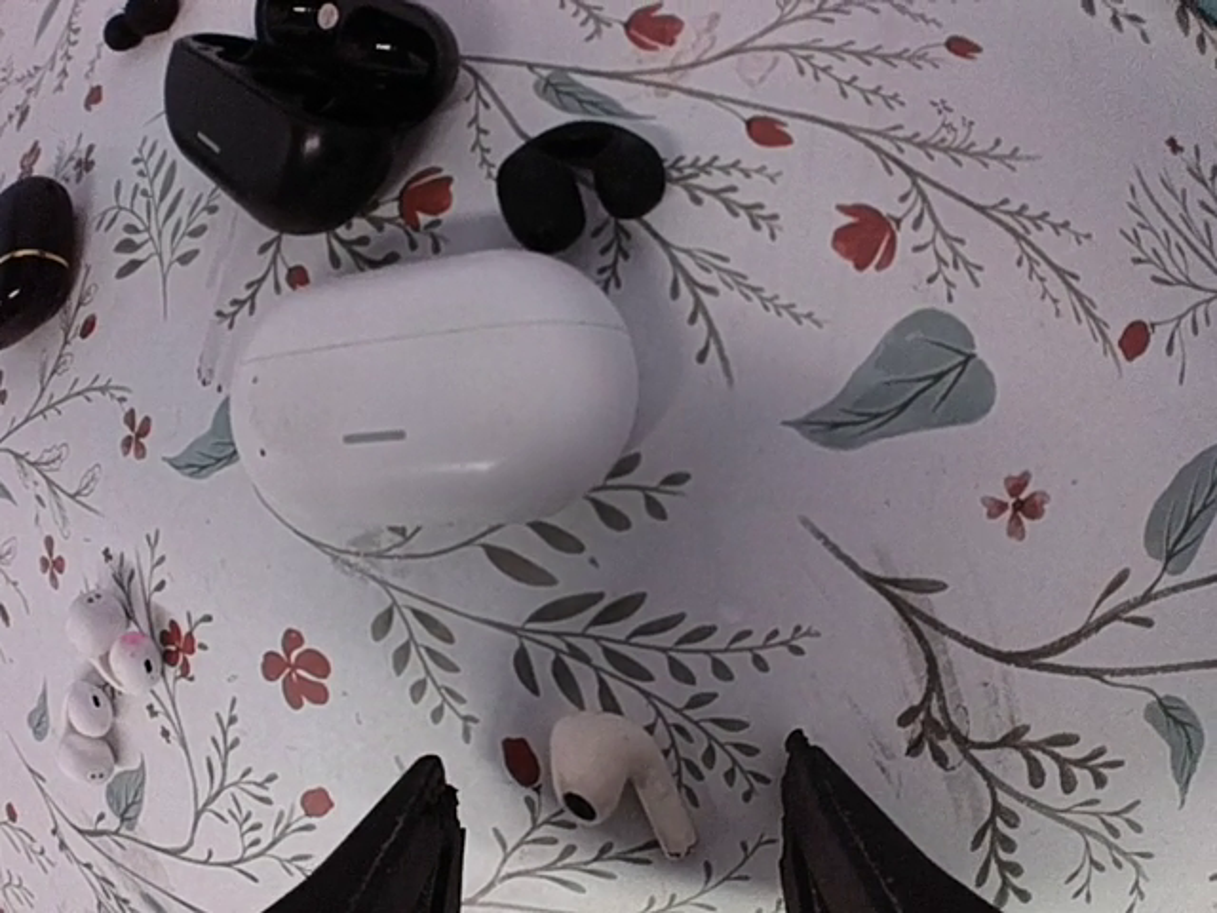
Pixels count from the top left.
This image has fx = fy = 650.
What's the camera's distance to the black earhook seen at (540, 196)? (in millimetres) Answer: around 95mm
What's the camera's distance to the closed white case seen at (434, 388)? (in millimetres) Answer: around 83mm
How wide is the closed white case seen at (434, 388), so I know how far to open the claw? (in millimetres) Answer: around 38mm
